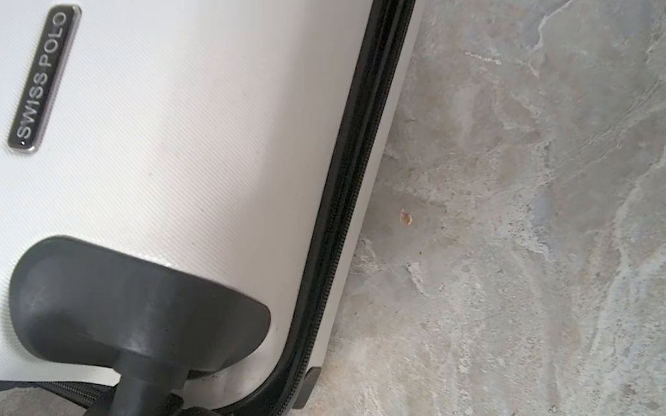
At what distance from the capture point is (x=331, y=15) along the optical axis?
182 millimetres

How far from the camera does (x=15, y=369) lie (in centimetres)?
13.8

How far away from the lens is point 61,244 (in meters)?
0.132

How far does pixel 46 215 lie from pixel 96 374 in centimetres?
6.3

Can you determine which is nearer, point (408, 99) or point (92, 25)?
point (92, 25)

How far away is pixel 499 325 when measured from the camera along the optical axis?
297 mm

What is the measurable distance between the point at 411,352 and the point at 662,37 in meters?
0.259

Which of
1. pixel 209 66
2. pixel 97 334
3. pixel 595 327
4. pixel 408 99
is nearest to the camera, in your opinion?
pixel 97 334

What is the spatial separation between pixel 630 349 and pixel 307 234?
224mm

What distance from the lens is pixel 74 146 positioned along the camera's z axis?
14.4cm

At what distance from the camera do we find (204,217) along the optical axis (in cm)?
13.8

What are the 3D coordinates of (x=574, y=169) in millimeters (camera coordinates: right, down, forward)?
(159, -20, 323)

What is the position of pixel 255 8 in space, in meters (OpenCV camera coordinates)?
(-0.028, -0.063, 0.160)

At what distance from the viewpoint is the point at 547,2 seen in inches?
14.56

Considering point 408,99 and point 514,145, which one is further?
point 408,99

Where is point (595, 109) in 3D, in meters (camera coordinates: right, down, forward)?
(0.174, -0.058, 0.335)

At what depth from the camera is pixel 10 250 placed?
13.7 cm

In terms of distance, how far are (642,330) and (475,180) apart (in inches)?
5.22

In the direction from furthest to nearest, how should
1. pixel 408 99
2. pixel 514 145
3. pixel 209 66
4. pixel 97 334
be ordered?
1. pixel 408 99
2. pixel 514 145
3. pixel 209 66
4. pixel 97 334

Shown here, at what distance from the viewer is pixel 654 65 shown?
33.7 centimetres

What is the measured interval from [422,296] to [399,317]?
2.1 cm

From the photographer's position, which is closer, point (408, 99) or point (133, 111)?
point (133, 111)

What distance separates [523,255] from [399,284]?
8.3cm
